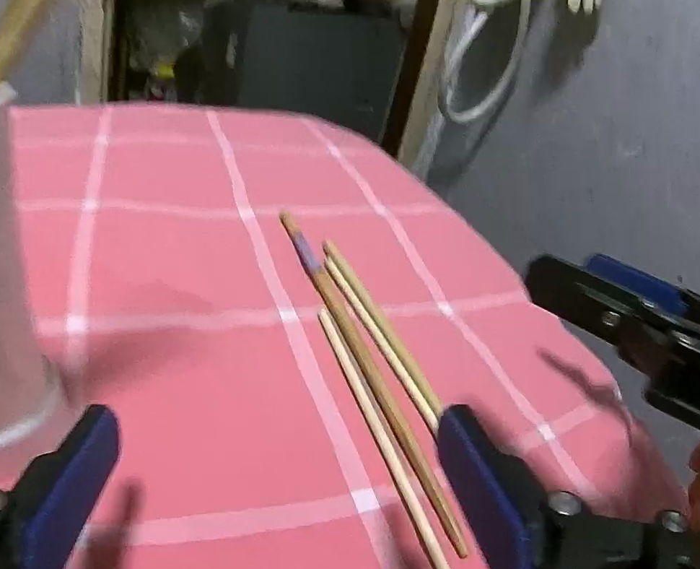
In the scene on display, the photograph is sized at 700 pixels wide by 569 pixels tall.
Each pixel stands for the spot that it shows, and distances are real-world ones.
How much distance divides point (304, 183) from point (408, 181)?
0.110 m

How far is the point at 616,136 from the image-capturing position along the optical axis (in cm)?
66.8

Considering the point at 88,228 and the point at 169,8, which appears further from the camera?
the point at 169,8

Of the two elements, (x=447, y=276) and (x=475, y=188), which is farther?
(x=475, y=188)

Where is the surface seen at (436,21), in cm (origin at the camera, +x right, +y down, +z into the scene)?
(21.7, -58.5, 86.1)

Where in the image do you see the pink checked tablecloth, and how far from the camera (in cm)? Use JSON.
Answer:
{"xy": [198, 252], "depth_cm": 24.6}

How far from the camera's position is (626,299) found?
0.131 m

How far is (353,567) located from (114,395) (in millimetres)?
117

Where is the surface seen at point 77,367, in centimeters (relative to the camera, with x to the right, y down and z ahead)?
(-11.7, 3.7, 16.4)

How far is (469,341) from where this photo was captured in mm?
258

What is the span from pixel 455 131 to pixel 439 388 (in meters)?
0.902

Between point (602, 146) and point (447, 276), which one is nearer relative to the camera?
point (447, 276)

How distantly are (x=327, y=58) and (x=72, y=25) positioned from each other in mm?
747

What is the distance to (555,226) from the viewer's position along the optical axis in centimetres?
82.1

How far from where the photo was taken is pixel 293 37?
1.059m

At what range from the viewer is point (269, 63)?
1070mm

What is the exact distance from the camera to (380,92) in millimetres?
1292

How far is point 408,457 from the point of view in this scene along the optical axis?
17.9 centimetres
